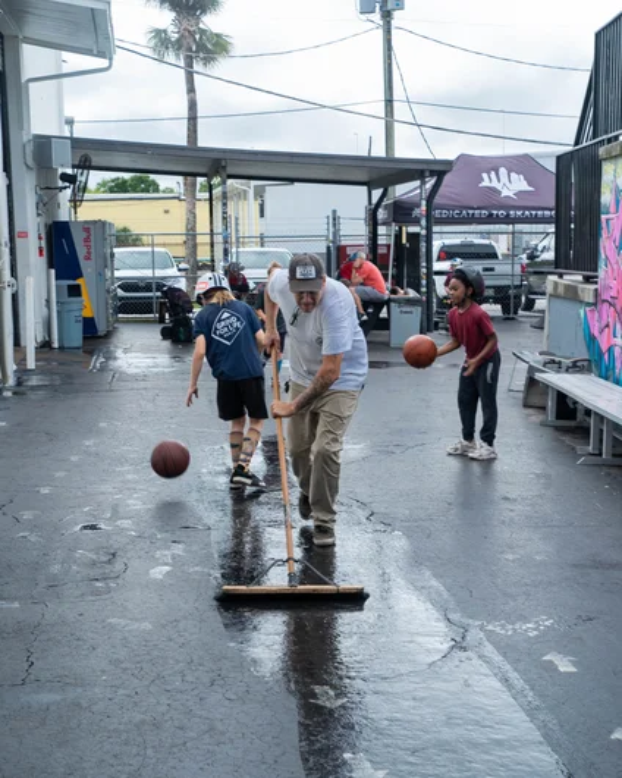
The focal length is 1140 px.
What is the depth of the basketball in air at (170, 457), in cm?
893.0
